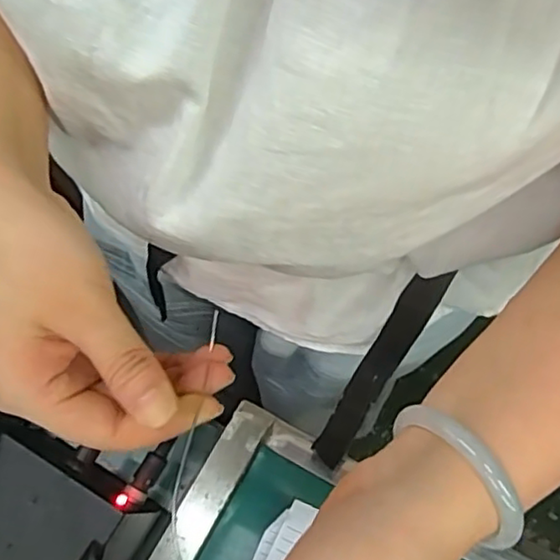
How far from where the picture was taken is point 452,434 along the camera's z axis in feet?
0.787

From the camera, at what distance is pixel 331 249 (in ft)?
0.972

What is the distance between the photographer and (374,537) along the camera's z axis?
21.2cm

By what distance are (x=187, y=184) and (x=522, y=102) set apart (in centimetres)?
14.0

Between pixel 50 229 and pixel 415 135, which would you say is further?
pixel 50 229

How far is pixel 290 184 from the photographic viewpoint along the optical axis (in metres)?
0.241

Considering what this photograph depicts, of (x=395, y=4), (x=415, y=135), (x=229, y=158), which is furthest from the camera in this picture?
(x=229, y=158)

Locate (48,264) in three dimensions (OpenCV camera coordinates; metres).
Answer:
(-0.087, -0.005, 0.247)

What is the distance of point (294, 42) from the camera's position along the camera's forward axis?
0.203 m

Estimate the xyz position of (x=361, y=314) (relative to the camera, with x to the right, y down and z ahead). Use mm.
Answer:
(56, 24, 424)

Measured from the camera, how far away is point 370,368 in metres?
0.432

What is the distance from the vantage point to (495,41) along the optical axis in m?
0.182

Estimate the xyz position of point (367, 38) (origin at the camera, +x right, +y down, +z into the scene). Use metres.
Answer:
(0.026, -0.070, 0.192)

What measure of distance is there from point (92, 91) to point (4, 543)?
0.941ft

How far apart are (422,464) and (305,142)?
4.92 inches

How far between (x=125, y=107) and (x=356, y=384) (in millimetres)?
251

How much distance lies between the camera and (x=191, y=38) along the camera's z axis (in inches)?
8.45

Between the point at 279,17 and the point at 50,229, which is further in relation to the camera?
the point at 50,229

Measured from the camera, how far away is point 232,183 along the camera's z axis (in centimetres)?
24.9

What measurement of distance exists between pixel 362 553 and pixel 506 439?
0.071 meters

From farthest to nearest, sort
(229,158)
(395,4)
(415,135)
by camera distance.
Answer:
(229,158) → (415,135) → (395,4)

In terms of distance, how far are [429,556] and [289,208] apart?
0.460ft
